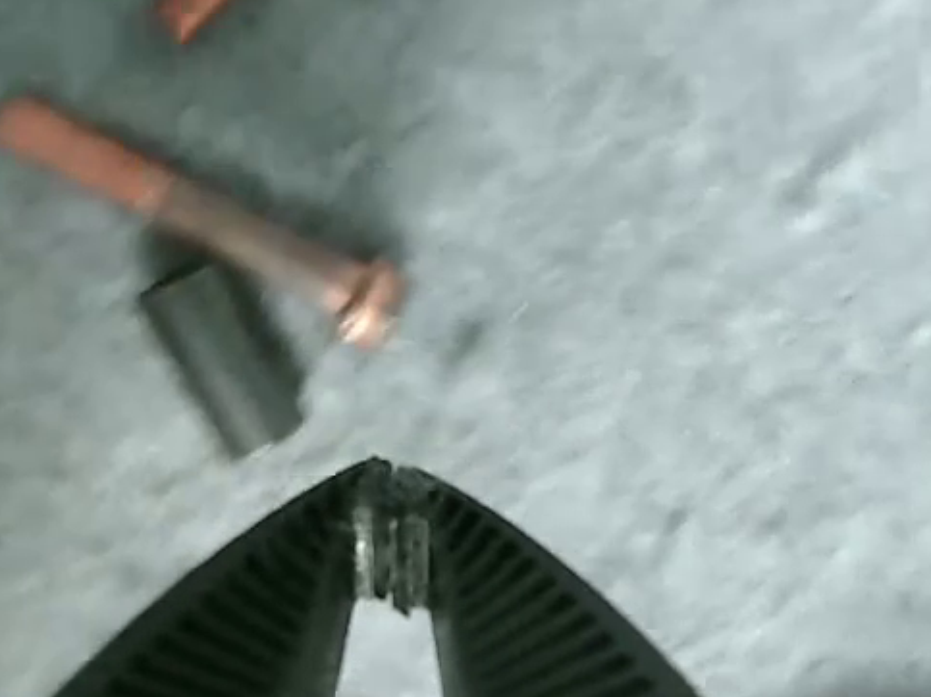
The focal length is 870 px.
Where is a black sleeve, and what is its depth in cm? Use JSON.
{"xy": [226, 362], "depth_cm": 15.1}
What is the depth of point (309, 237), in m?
0.16
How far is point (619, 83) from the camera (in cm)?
16.5
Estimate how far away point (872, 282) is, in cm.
18.1
